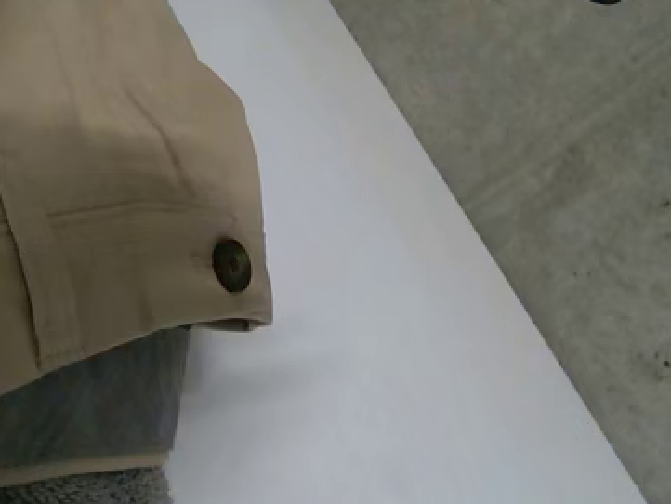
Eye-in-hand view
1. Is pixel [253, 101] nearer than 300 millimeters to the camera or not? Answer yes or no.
no
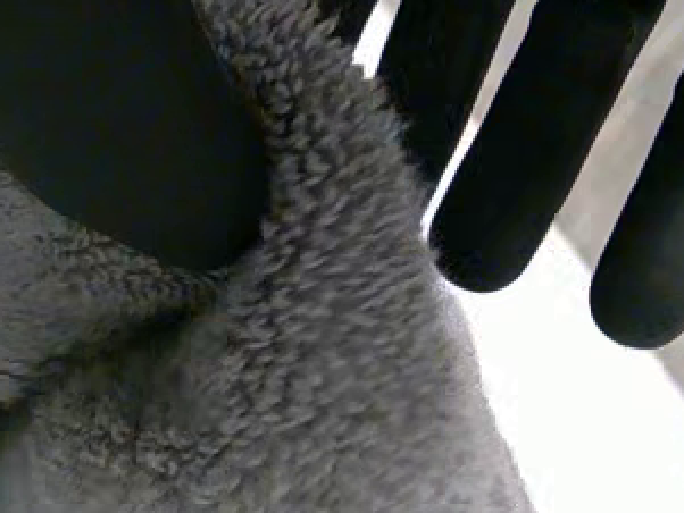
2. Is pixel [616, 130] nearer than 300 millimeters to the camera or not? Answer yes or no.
no
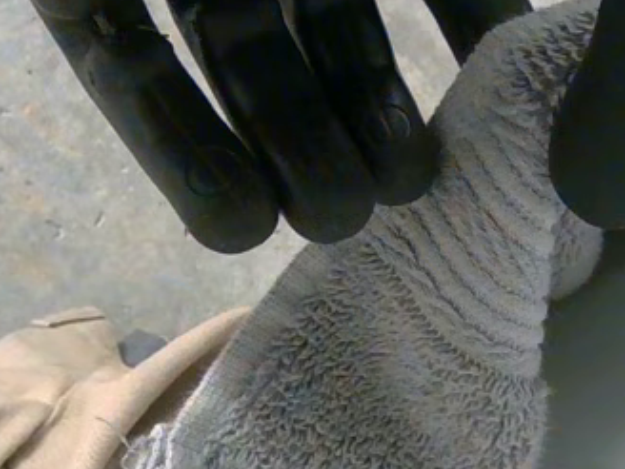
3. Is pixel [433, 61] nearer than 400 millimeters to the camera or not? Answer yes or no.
no
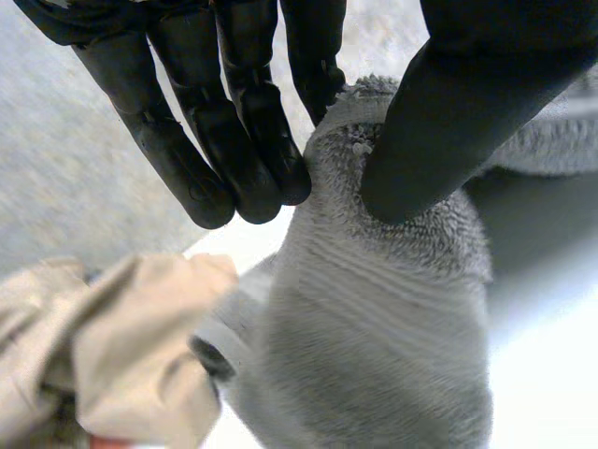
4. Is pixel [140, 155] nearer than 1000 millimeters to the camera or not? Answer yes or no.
yes
